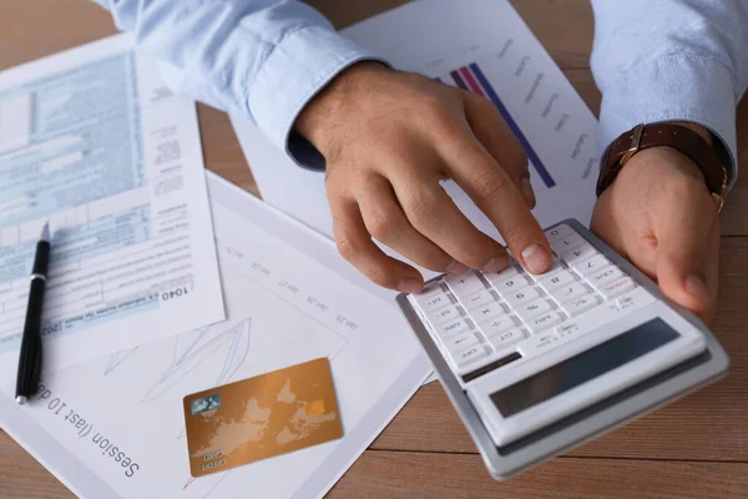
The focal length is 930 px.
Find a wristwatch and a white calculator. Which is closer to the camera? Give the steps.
Wristwatch: at (666, 140), depth ≈ 52.5 cm
White calculator: at (557, 349), depth ≈ 45.2 cm
Comparison: 45.2 < 52.5
Answer: white calculator
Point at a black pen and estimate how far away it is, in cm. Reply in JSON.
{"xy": [34, 323], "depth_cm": 57.1}
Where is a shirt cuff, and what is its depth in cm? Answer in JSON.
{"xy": [299, 85], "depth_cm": 58.7}
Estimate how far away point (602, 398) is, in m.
0.432
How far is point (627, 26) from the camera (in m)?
0.580
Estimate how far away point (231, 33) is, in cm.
61.2
